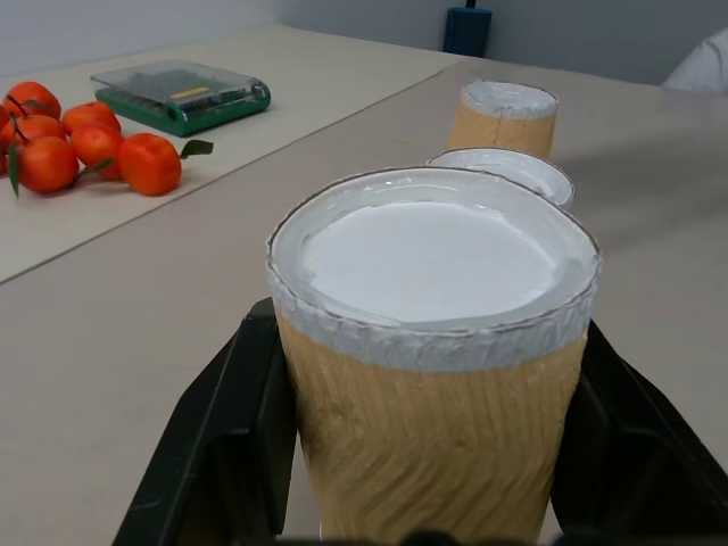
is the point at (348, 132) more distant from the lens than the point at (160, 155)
yep
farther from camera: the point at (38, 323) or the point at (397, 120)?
the point at (397, 120)
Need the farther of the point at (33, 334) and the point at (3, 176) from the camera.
the point at (3, 176)
